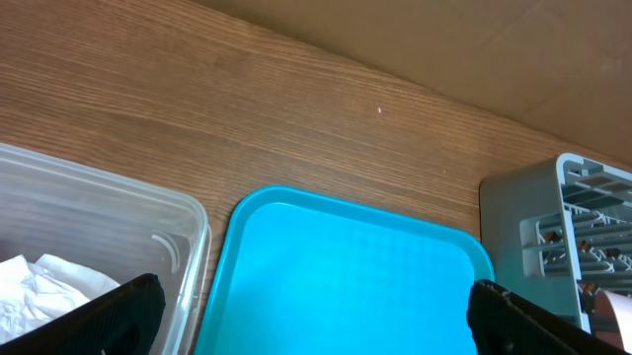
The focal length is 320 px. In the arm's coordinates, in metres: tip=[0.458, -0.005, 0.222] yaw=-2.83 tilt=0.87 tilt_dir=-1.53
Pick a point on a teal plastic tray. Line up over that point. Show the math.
Teal plastic tray: pixel (346, 276)
Where the gripper would land: (239, 297)
Gap right in the picture ≈ 0.106 m
Gap up in the picture ≈ 0.022 m
Picture right, in the arm's axes = (cos(yaw), sin(yaw)) = (cos(-2.83), sin(-2.83)) = (-0.952, -0.307)
Picture up, in the arm's axes = (-sin(yaw), cos(yaw)) = (0.307, -0.952)
Move = gap right × picture right + gap up × picture up = 0.106 × (-0.952, -0.307) + 0.022 × (0.307, -0.952) = (-0.094, -0.053) m
Target = tip + move = (0.458, -0.005) + (-0.094, -0.053) = (0.364, -0.058) m
Distance to move = √((-0.094)² + (-0.053)²) = 0.108 m
Lined up to begin with (within 0.02 m)? 0.108 ≥ 0.02, so no
